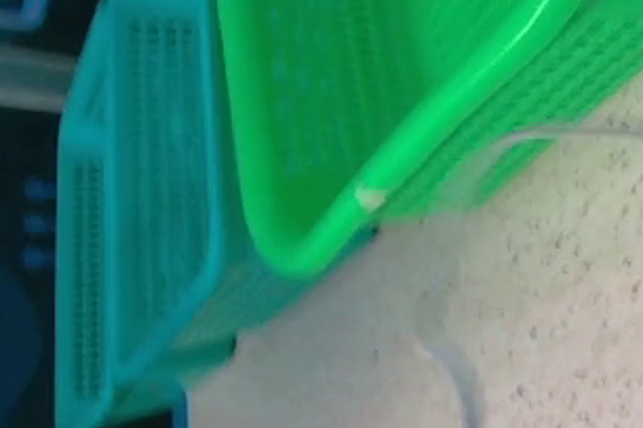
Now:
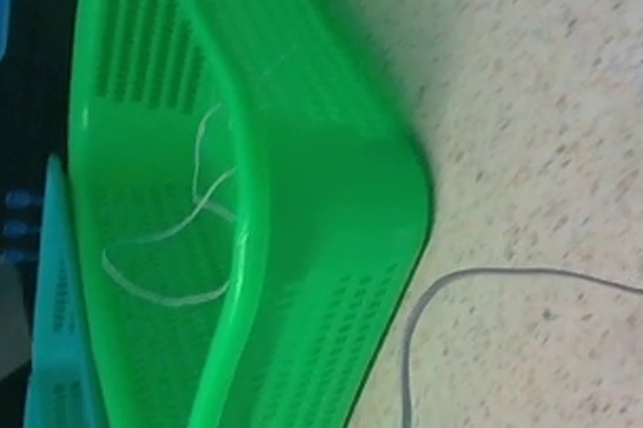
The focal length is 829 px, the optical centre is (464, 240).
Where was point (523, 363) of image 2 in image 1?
out of view
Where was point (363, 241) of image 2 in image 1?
out of view
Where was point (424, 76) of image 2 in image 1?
out of view
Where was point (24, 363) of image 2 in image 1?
out of view
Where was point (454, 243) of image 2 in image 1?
out of view
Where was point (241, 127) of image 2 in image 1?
out of view
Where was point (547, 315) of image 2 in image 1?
out of view
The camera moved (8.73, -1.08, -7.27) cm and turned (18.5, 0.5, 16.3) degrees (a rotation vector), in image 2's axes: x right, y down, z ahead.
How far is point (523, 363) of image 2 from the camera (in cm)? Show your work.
Same point in image 1: out of view, so can't triangulate
Depth ≈ 30.7 cm
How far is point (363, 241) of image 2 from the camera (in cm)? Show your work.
Same point in image 1: out of view, so can't triangulate
Depth ≈ 33.1 cm
